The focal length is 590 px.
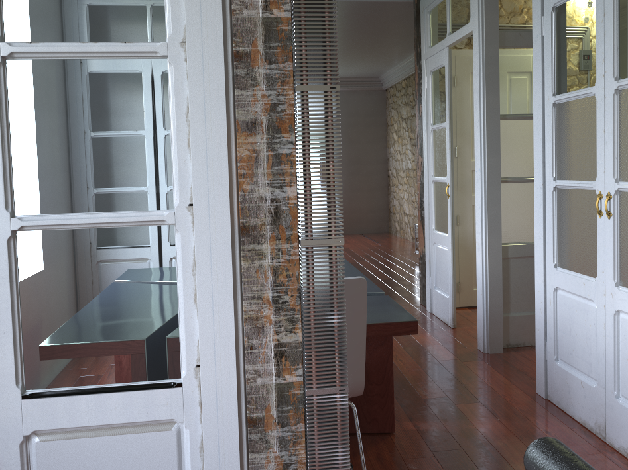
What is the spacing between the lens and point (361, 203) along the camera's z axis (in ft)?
37.5

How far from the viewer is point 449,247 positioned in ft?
15.0

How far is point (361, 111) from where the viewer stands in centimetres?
1123

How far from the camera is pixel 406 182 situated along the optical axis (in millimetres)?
10137

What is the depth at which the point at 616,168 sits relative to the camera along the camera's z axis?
8.18 feet

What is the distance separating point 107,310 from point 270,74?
743mm

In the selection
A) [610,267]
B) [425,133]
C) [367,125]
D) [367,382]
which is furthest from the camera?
[367,125]

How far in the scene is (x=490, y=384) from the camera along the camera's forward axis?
3.45 meters

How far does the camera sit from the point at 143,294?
1549 millimetres

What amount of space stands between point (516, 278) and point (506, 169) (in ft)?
2.49

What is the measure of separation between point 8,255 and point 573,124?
2483mm

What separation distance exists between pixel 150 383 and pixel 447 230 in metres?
3.46

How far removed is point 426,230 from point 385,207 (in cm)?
640

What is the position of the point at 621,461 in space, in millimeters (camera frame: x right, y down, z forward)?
(1302, 961, 2531)

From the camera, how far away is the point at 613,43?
244 cm

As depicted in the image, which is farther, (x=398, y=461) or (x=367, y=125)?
(x=367, y=125)

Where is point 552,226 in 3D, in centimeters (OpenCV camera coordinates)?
(124, -4, 303)

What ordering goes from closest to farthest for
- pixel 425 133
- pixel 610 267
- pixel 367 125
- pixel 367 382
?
pixel 610 267 → pixel 367 382 → pixel 425 133 → pixel 367 125

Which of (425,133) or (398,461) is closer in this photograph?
(398,461)

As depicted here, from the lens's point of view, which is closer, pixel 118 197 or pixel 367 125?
pixel 118 197

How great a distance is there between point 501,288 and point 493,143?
0.98 m

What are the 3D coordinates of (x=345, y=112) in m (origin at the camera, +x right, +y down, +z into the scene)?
(0.60, -2.37, 11.19)

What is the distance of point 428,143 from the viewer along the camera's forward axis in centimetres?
495
